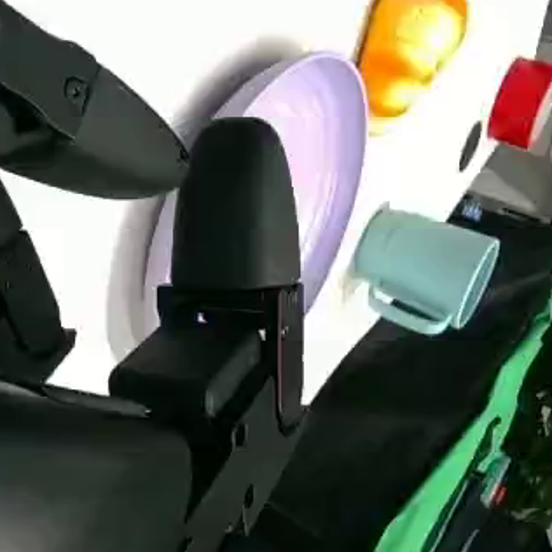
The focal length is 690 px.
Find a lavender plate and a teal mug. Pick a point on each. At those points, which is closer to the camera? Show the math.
Lavender plate: at (327, 147), depth ≈ 40.8 cm
Teal mug: at (428, 268), depth ≈ 53.9 cm
Compare the depths: 40.8 < 53.9
Answer: lavender plate
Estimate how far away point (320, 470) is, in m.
0.956
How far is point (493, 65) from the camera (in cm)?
69.9
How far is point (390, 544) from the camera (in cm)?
89.8
